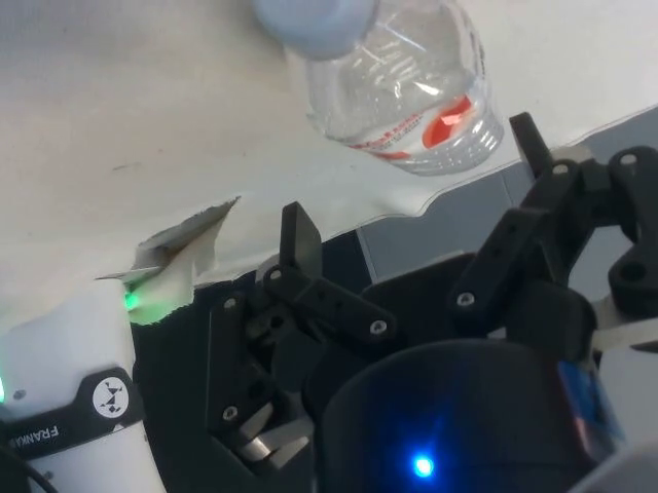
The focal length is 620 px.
I need to know which is nearer the camera, the point at (479, 114) or the bottle seen at (391, 83).
[A] the bottle seen at (391, 83)
[B] the point at (479, 114)
-> A
Does the point at (205, 156) sit beyond the 0.6 m mark from the camera?
[A] No
[B] Yes
-> A
Depth to the point at (43, 407), please.
[A] 0.991 m
[B] 1.766 m
[C] 3.147 m
[D] 0.556 m
-> D
Order the point at (49, 230) and the point at (391, 28) by distance to the camera: which is closest?
[A] the point at (49, 230)
[B] the point at (391, 28)
-> B
